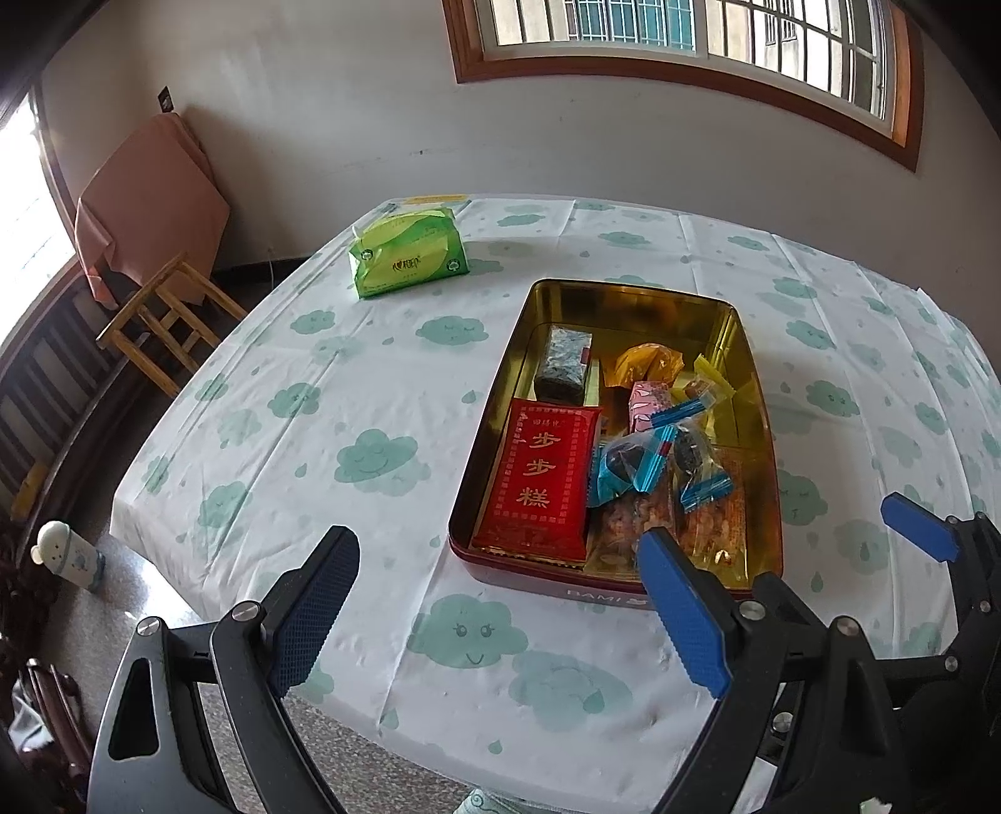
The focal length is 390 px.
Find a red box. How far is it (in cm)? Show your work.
Pixel: (537, 510)
Endpoints: (496, 475), (587, 485)
Apparent span = sqrt((587 - 496)**2 + (485 - 475)**2) = 92 px
Actual span ~ 5.3 cm
Distance from the camera = focal length * actual span / apparent span = 390 * 5.3 / 92 = 22.5 cm
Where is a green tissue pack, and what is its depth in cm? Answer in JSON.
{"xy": [405, 250], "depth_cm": 39.6}
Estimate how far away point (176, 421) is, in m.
0.35
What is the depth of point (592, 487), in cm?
21.8
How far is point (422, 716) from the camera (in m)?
0.17
